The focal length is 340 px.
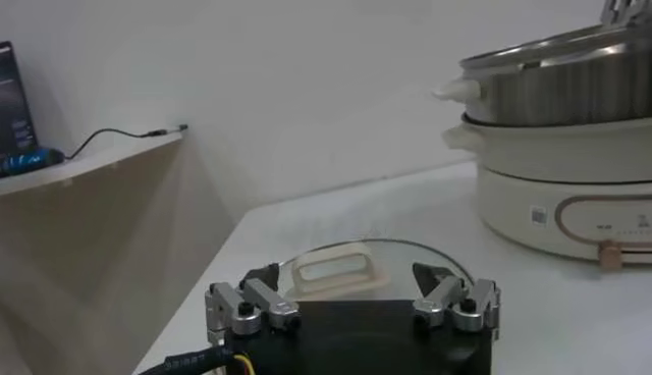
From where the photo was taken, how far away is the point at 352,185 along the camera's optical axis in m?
0.754

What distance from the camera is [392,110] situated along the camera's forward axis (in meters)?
0.703

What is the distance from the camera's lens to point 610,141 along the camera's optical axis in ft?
0.923

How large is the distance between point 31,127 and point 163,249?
1.238 feet

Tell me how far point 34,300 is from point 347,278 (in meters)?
0.995

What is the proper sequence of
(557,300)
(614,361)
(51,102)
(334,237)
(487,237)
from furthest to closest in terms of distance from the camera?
(51,102) → (334,237) → (487,237) → (557,300) → (614,361)

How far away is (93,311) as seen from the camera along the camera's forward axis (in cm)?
89.5

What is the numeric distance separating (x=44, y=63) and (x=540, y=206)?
3.085 feet

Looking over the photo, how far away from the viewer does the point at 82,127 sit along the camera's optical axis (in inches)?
29.18

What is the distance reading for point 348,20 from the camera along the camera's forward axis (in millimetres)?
652

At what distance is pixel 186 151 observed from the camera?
2.454 ft

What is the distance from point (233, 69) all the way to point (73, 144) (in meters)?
0.415

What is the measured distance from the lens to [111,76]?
0.705 metres

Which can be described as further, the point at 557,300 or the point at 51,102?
the point at 51,102

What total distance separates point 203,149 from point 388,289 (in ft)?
1.799

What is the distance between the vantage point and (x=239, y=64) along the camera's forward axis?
686 millimetres

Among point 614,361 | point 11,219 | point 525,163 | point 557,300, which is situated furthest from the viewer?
point 11,219

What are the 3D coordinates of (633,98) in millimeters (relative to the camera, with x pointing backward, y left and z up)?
(-263, -242, 73)

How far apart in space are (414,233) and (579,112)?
25.5 centimetres

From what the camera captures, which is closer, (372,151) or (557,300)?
(557,300)

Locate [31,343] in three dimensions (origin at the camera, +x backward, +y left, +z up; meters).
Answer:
(-0.938, 0.843, -0.432)

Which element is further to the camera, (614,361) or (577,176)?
(577,176)

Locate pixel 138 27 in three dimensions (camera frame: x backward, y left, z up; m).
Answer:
(-0.672, 0.388, 0.331)
